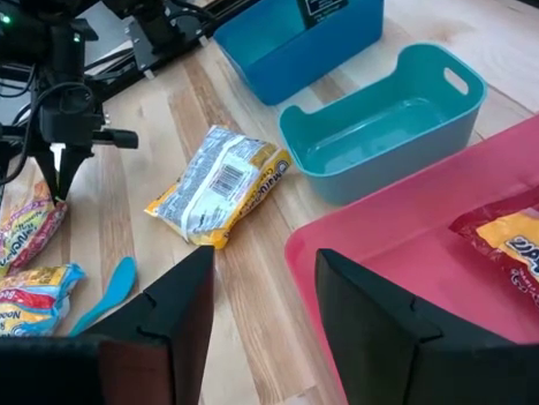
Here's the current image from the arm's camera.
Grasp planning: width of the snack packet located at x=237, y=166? 4.8 in
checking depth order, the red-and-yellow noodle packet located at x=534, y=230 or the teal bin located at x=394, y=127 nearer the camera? the red-and-yellow noodle packet
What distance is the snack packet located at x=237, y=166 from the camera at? 14.4 in
